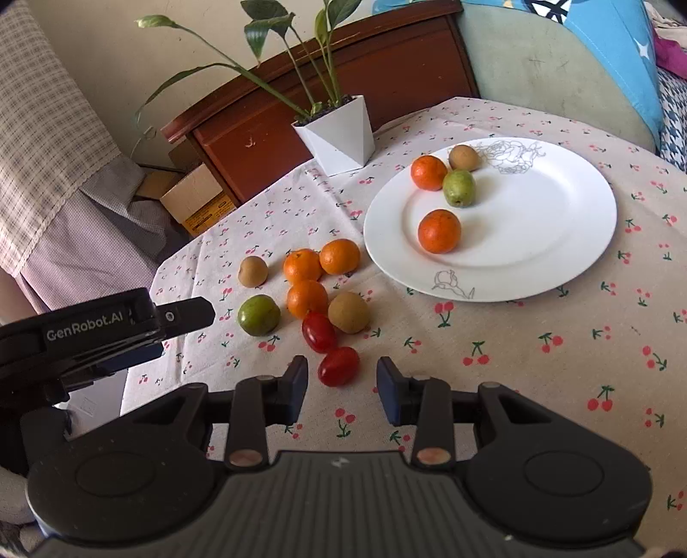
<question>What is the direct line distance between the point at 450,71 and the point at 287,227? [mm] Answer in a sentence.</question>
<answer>The 3D distance between the point at 450,71 and the point at 287,227 comes to 377 millimeters.</answer>
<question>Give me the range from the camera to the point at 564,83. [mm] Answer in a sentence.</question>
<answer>From the lens, the point at 564,83 is about 263 millimeters away.</answer>
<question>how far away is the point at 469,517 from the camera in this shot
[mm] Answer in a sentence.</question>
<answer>The distance from the camera to the point at 469,517 is 39 millimeters.</answer>
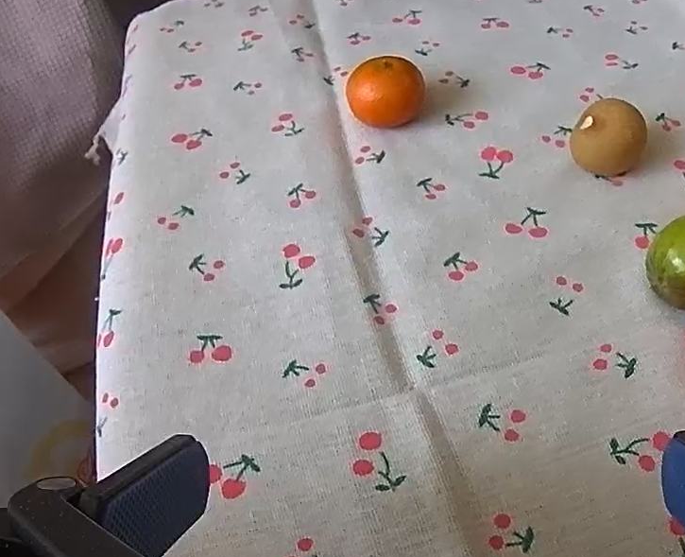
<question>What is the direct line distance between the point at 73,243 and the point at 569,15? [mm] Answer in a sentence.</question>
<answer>The 3D distance between the point at 73,243 and the point at 569,15 comes to 418 millimeters.</answer>
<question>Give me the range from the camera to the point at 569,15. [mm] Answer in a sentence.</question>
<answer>From the lens, the point at 569,15 is about 330 millimeters away.</answer>
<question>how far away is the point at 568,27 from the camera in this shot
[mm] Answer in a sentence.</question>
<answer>The distance from the camera to the point at 568,27 is 323 millimeters.</answer>
